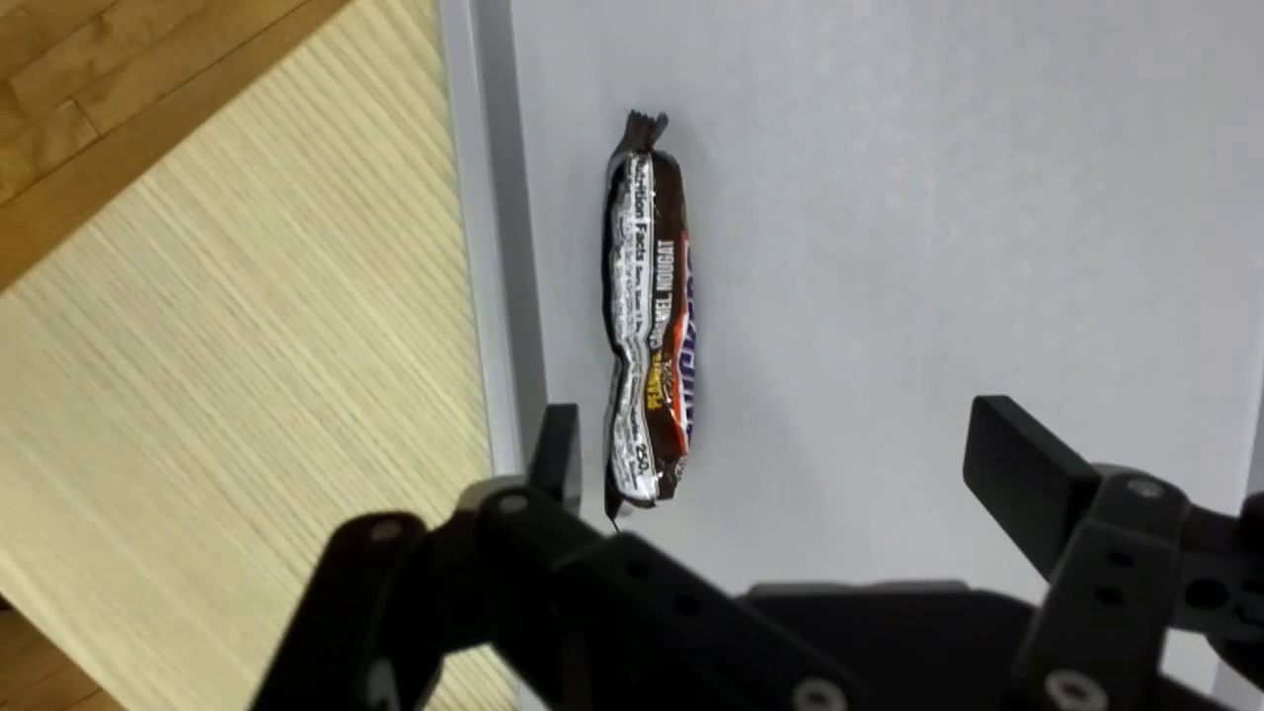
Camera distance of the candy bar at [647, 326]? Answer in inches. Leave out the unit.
9
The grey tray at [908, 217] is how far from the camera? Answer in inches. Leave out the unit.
10
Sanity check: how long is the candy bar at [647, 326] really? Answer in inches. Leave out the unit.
5
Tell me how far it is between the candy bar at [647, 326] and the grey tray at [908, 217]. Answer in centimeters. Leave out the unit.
10
